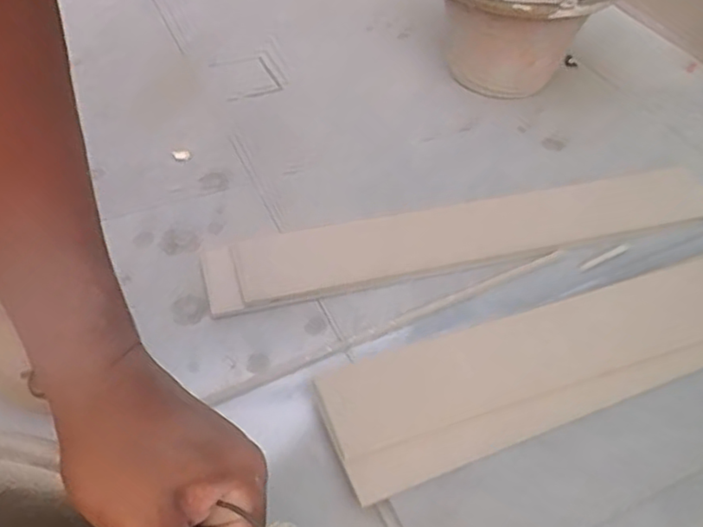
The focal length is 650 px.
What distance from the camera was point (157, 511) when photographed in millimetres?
242

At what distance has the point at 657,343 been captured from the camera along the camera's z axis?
63.6 centimetres

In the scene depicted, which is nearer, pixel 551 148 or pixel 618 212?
pixel 618 212

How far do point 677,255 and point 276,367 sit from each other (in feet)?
1.59

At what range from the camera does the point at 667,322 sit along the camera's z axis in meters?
0.65

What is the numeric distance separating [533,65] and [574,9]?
0.09 metres

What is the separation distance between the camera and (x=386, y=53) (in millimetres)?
1061

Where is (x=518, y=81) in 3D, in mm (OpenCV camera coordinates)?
(240, -263, 932)

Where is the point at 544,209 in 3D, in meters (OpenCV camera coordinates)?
(0.240, -0.068, 0.811)

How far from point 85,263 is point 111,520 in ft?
0.32

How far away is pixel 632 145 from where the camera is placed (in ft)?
2.96

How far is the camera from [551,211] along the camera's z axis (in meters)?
0.81

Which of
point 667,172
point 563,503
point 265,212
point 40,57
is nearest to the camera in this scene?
point 40,57

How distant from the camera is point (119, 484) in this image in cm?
24.3

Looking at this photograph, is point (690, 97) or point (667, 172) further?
point (690, 97)

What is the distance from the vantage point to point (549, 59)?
915 mm

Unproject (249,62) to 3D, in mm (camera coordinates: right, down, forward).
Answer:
(-161, -317, 1006)

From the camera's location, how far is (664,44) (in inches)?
45.77

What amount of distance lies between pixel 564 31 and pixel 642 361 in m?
0.49

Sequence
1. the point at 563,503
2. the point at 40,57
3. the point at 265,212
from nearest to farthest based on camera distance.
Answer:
the point at 40,57, the point at 563,503, the point at 265,212

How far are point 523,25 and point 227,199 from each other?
0.46m

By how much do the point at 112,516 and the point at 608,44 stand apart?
1201 mm
